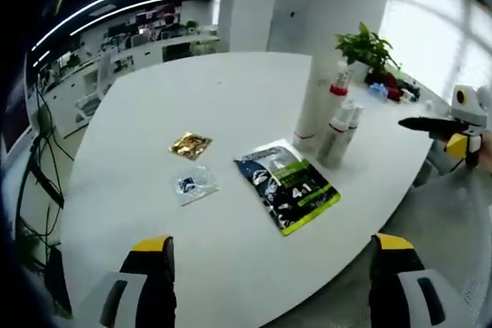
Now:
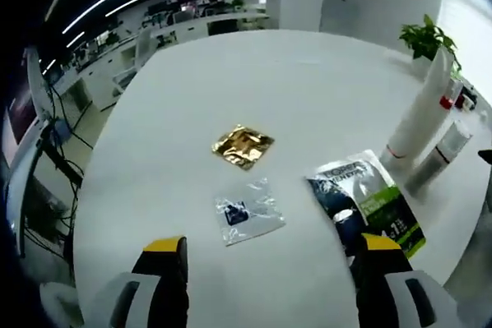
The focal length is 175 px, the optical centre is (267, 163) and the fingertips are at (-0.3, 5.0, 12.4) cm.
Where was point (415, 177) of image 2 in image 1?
[320, 151]
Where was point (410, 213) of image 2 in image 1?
[322, 177]
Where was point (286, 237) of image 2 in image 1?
[221, 196]
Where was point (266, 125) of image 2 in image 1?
[209, 128]
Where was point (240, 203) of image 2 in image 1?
[189, 178]
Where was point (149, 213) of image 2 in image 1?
[126, 199]
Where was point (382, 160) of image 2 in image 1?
[294, 144]
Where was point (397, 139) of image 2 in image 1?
[299, 125]
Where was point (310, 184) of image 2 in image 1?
[236, 163]
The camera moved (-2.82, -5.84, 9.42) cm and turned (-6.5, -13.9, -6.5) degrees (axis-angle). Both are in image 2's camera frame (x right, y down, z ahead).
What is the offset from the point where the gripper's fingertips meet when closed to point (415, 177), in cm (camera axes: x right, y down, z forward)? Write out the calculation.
Same point in image 1: (320, 151)
Lens distortion: too large to triangulate
Estimated depth ≈ 17.0 cm
Right of the camera ≈ 19.8 cm
Down from the camera ≈ 1.9 cm
Offset = (right, down, depth) - fingertips = (19.8, 1.9, 17.0) - (-0.3, 5.0, 12.4) = (20.1, -3.1, 4.6) cm
Between the fingers? no
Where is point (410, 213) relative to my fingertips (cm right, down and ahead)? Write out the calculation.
Same point in image 1: (322, 177)
Lens distortion: too large to triangulate
Estimated depth ≈ 16.1 cm
Right of the camera ≈ 18.6 cm
Down from the camera ≈ 6.4 cm
Offset = (right, down, depth) - fingertips = (18.6, 6.4, 16.1) - (-0.3, 5.0, 12.4) = (18.9, 1.4, 3.7) cm
Between the fingers? no
